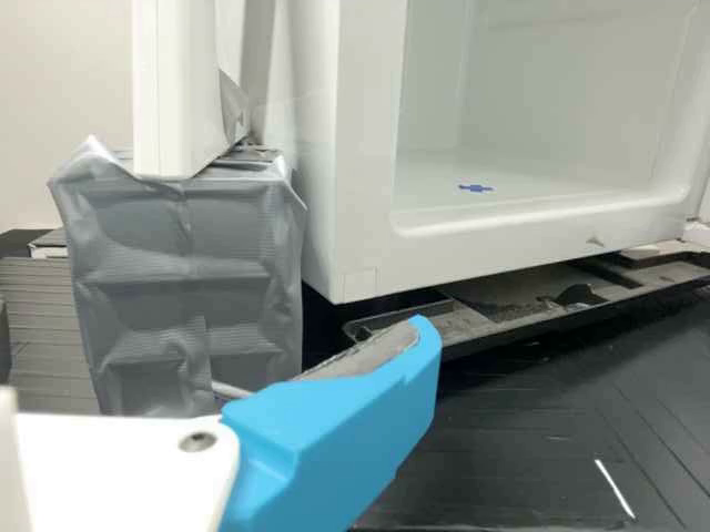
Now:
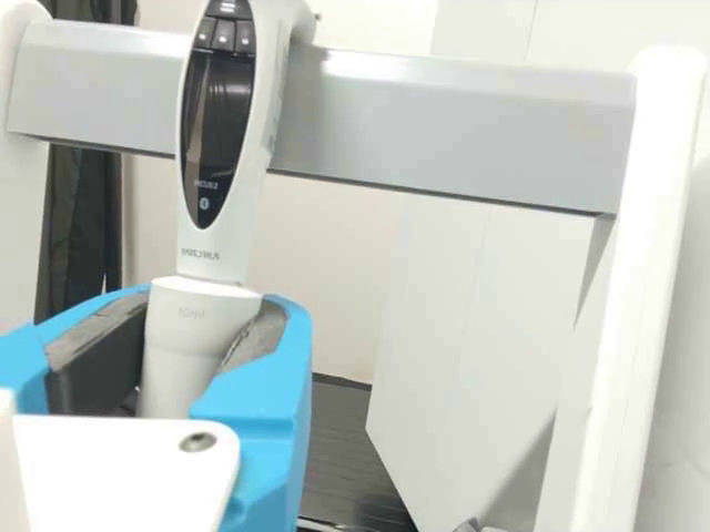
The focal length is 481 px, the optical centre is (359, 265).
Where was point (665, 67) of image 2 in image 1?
out of view
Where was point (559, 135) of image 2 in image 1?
out of view
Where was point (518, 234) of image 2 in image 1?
out of view
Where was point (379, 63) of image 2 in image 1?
out of view
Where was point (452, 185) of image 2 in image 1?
out of view
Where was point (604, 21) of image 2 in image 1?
out of view
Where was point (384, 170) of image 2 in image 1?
out of view
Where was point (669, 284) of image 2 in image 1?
out of view
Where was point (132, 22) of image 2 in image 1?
out of view
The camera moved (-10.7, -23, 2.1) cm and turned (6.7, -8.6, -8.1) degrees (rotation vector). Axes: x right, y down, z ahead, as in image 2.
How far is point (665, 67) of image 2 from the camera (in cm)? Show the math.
Same point in image 1: out of view, so can't triangulate
Estimated depth ≈ 16.5 cm
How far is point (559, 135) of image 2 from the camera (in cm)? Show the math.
Same point in image 1: out of view, so can't triangulate
Estimated depth ≈ 17.3 cm
